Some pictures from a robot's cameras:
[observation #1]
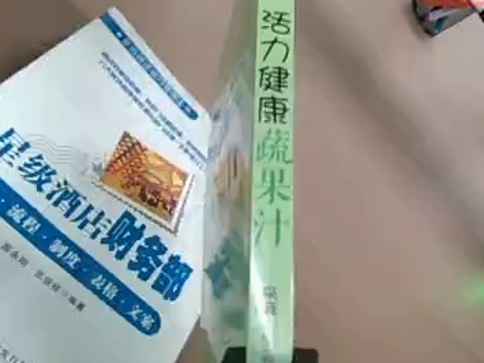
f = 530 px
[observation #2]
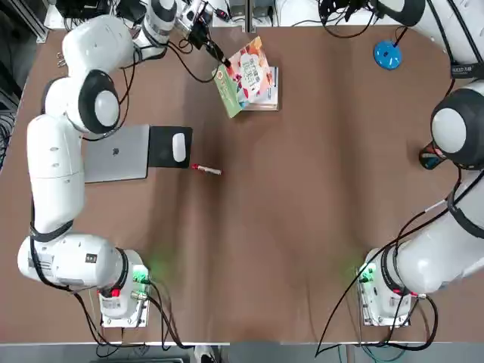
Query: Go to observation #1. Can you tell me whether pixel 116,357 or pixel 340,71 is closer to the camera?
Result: Pixel 116,357
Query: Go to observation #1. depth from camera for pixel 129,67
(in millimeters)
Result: Approx. 363 millimeters
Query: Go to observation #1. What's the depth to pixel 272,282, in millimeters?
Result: Approx. 141 millimeters
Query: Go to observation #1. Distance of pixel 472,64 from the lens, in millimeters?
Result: Approx. 1092 millimeters
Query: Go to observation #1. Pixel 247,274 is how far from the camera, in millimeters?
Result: Approx. 144 millimeters
